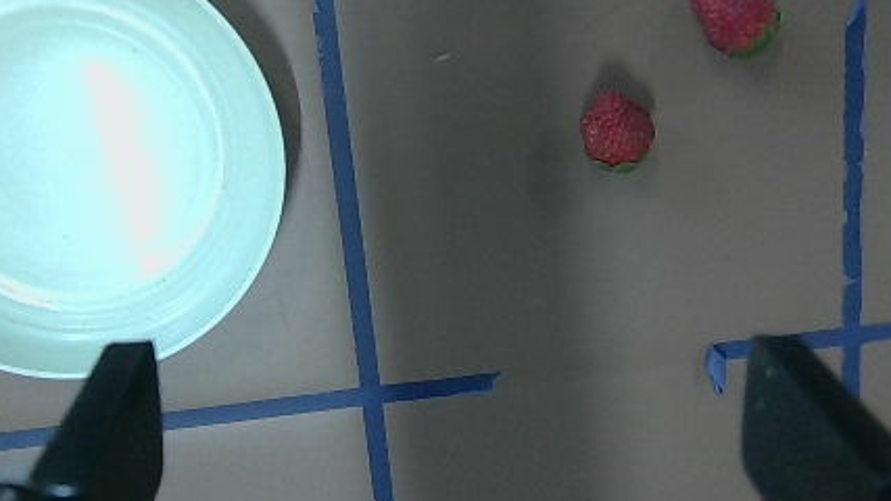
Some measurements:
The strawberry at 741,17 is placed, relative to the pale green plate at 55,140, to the right in this shot.
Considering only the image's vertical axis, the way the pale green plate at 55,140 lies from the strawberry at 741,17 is down.
